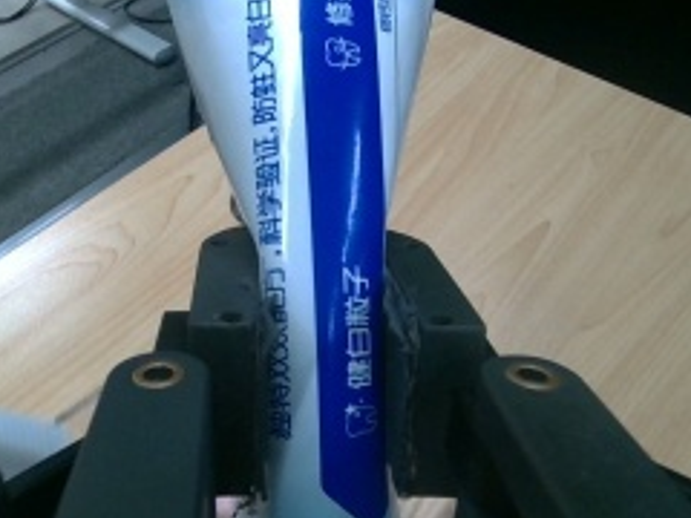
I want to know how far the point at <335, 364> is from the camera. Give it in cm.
I'd say 8.8 cm.
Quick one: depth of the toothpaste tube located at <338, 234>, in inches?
It's about 3.6 in away.
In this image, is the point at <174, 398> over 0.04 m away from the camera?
Yes.
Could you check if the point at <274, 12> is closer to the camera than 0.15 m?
Yes.
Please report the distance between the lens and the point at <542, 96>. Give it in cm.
Close to 46.0 cm.
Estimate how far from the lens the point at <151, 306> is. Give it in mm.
Its depth is about 327 mm.
